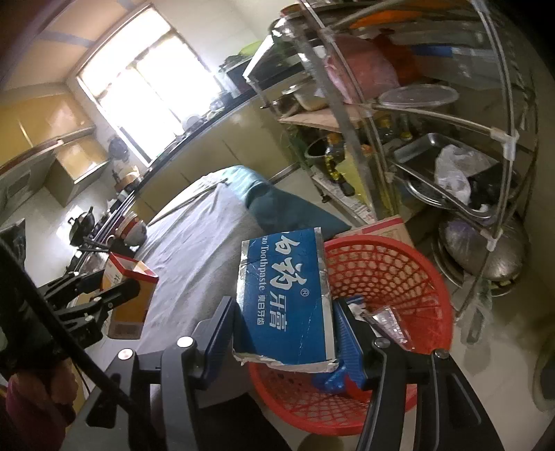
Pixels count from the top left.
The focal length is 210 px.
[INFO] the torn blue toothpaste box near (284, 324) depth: 106 millimetres
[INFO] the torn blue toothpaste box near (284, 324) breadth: 51 millimetres
